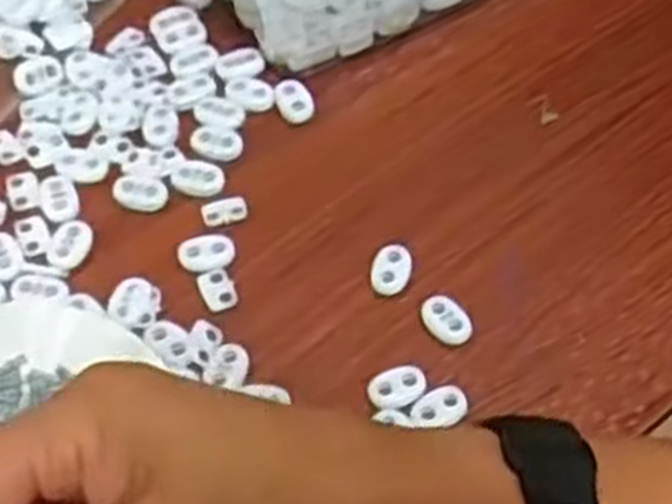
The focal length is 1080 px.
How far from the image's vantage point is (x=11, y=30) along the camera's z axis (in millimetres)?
500

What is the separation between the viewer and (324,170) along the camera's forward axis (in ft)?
1.548

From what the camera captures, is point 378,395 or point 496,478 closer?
point 496,478

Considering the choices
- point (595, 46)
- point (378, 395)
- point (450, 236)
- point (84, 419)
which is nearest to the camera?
point (84, 419)

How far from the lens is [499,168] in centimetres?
47.0

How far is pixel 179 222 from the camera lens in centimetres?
45.8

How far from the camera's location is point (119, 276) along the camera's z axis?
44.3 cm

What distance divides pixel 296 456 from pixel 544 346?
0.177m

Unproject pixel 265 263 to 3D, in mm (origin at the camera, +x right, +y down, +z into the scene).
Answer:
(-28, 5, 446)

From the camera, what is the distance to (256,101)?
1.602 feet

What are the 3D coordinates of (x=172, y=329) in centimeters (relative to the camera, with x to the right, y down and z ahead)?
(-6.2, 3.0, 42.6)

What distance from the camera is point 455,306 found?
42.5 centimetres

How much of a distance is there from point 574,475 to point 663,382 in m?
0.140

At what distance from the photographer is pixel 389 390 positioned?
40.8 cm

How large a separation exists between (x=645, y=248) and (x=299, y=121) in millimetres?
160

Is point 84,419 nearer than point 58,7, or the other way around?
point 84,419

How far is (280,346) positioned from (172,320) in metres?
0.043

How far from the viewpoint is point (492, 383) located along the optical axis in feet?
1.364

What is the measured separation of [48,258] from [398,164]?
150 mm

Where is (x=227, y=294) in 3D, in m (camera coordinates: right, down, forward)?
(-0.042, 0.017, 0.438)

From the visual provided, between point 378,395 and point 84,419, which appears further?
point 378,395

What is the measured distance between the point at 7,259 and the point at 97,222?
0.038 meters

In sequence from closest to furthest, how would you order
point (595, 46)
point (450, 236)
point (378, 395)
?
point (378, 395), point (450, 236), point (595, 46)
